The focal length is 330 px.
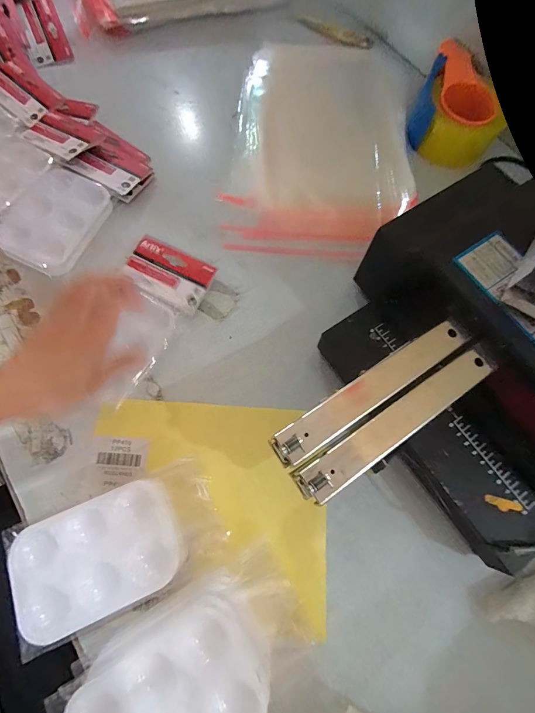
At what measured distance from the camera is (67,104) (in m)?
0.445

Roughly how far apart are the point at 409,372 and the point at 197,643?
0.253 metres

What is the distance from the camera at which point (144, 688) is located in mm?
226

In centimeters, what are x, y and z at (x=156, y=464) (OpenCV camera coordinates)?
(-11.2, 10.9, 33.2)

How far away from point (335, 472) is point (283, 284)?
244 millimetres

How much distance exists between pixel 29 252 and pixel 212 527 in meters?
0.356

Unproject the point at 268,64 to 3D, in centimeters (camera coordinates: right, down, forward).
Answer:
(0.1, -46.1, 52.2)

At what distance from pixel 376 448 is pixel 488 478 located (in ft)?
0.455

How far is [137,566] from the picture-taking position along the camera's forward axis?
10.44 inches

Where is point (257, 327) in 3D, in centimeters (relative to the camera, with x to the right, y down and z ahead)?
(-1.2, -3.4, 38.5)

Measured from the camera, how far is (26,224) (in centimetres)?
37.6

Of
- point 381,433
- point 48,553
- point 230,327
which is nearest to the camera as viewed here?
point 381,433

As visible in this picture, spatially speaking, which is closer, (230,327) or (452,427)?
(452,427)

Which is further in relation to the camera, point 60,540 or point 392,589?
point 392,589

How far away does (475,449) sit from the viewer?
302 millimetres

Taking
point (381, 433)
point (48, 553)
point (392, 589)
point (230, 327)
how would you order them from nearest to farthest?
point (381, 433)
point (48, 553)
point (392, 589)
point (230, 327)

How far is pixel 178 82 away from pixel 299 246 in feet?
1.089

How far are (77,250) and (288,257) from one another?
0.250 m

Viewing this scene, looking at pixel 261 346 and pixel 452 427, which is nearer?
pixel 452 427

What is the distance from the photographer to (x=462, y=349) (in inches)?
10.72

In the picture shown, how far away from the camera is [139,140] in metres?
0.522

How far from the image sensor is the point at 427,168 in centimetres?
44.9

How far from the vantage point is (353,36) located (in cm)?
51.5
